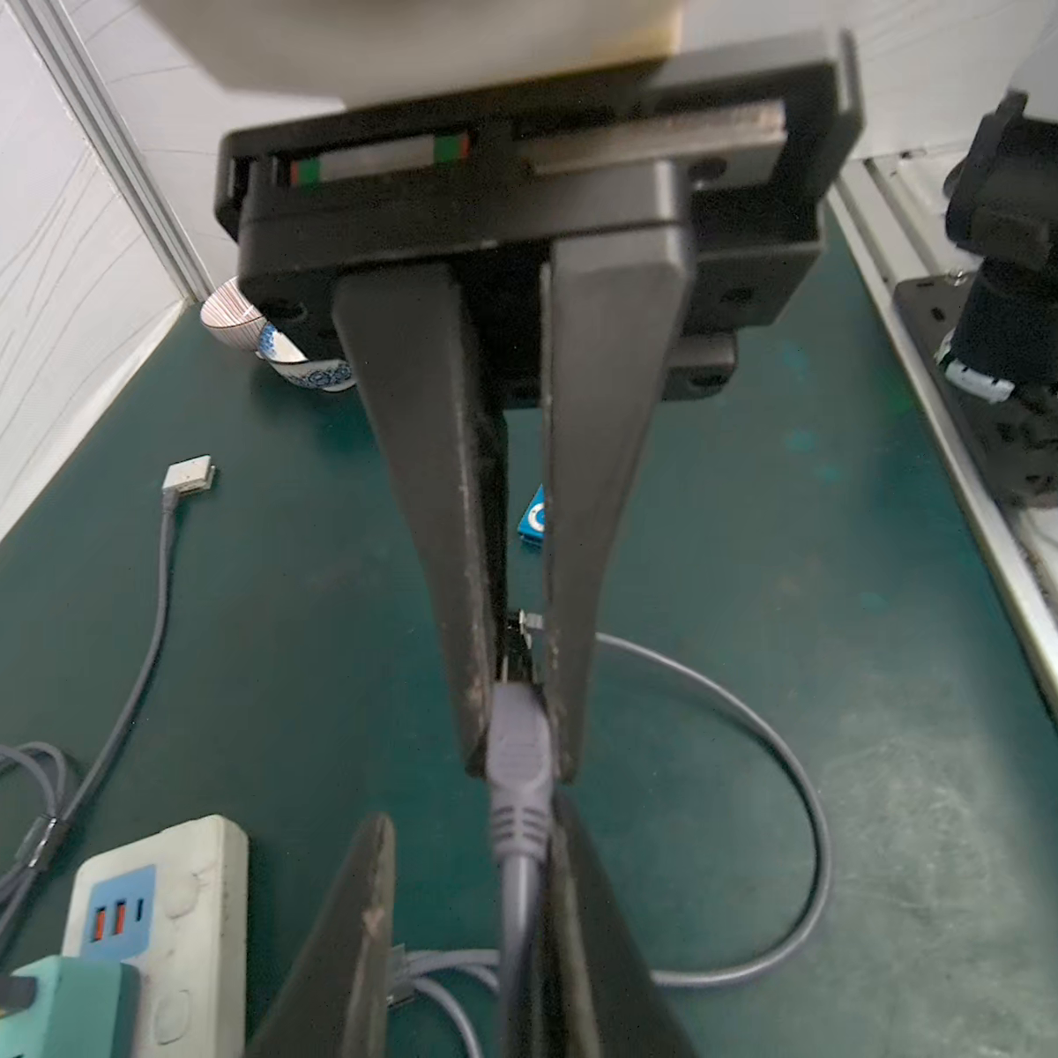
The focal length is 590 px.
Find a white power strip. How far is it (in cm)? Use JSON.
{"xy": [160, 894], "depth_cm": 27.0}
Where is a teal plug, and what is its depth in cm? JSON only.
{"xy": [77, 1023], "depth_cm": 21.4}
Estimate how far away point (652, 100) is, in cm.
8.5
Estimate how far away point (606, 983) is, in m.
0.06
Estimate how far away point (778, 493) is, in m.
0.35
